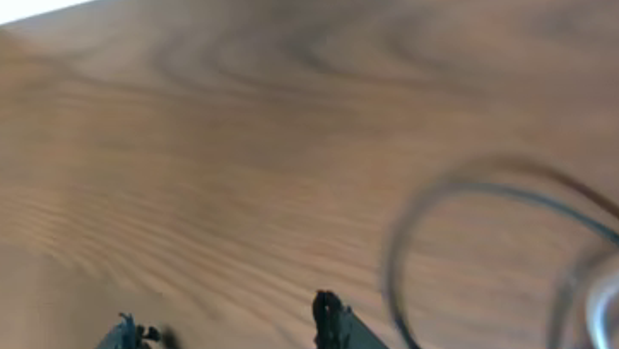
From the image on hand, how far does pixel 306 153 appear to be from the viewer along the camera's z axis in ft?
1.52

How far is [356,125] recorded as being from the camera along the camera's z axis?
444 mm

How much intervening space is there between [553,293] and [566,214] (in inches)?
1.81

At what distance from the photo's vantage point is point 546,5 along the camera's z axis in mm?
385

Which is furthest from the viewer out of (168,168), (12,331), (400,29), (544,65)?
(12,331)

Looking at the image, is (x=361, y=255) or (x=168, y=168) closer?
(x=361, y=255)

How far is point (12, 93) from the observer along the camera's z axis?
81.0cm

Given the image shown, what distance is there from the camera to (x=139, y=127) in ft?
1.97

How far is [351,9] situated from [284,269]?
221mm

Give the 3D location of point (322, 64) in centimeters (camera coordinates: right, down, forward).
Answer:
(0.9, -9.3, 47.6)

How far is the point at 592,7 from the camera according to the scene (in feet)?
1.21

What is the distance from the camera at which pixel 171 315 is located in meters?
0.51

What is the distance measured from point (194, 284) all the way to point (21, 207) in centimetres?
36.7

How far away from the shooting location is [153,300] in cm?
52.9

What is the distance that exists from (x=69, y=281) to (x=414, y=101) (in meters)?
0.44

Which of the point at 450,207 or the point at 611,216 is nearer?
the point at 611,216

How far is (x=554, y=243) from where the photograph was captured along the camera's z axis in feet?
1.15

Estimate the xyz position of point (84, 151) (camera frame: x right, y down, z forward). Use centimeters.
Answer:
(-27.8, -2.8, 65.4)

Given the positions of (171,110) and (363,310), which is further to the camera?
(171,110)

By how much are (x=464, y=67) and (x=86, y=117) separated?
47.0cm

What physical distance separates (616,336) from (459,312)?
0.08 m

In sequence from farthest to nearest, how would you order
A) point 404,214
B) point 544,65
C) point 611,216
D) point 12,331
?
point 12,331 → point 404,214 → point 544,65 → point 611,216

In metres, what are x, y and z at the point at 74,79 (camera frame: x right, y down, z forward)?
(-0.317, -0.129, 0.708)
